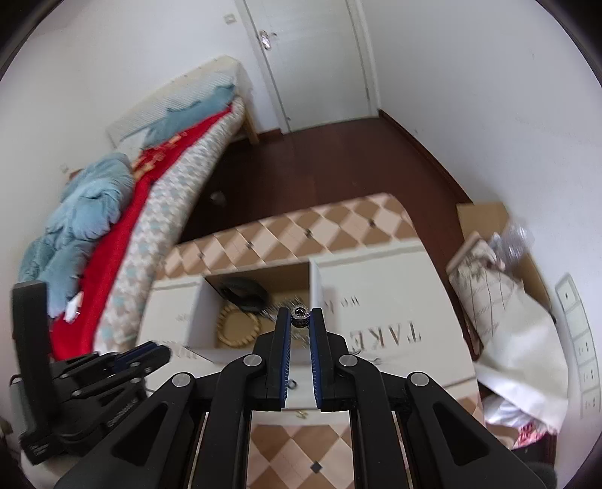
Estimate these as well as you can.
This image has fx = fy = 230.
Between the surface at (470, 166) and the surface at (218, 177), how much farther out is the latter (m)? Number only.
0.98
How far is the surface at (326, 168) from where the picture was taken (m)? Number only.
1.43
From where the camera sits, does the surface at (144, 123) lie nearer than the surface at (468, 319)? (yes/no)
No.
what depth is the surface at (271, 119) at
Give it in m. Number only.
1.89
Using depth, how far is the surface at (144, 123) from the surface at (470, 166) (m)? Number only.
2.59
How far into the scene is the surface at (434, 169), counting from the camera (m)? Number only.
1.16
